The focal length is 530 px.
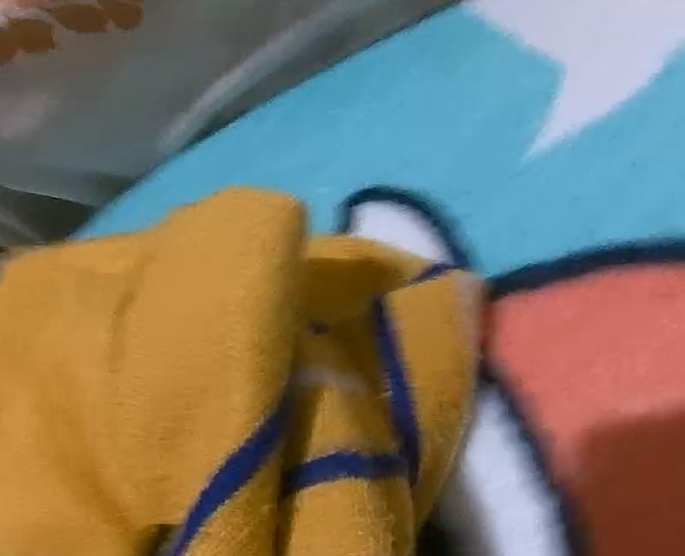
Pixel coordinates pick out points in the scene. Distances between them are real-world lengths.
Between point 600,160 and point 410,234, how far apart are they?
6.2cm

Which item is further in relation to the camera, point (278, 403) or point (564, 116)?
point (564, 116)

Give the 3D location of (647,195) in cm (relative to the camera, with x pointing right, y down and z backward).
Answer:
(7.8, -2.5, -11.8)

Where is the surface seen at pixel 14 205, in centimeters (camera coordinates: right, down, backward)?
(-25.1, -7.0, -35.4)

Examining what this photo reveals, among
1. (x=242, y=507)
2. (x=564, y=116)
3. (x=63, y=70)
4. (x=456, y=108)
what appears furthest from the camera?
(x=63, y=70)

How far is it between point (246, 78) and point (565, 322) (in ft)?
0.565

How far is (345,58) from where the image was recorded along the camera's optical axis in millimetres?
217

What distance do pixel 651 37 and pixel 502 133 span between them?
6.2 centimetres

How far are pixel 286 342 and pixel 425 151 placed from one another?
0.099 m

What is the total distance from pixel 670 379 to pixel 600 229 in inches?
1.65

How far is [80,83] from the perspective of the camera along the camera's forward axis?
0.685 feet

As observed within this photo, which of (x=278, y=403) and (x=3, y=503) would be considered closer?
(x=278, y=403)

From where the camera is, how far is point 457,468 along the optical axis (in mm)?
120

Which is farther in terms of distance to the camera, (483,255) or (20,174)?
(20,174)

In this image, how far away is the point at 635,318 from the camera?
4.32 inches

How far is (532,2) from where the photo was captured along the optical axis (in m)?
0.166

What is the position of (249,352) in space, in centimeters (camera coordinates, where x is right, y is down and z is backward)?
(-1.7, 1.3, -9.4)

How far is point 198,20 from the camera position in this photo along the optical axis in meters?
0.190

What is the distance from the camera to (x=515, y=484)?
111 mm

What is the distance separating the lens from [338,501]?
83 mm

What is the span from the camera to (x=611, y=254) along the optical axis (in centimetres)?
11.9

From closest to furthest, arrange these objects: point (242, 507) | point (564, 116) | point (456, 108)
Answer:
point (242, 507)
point (564, 116)
point (456, 108)

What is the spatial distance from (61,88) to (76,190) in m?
0.111
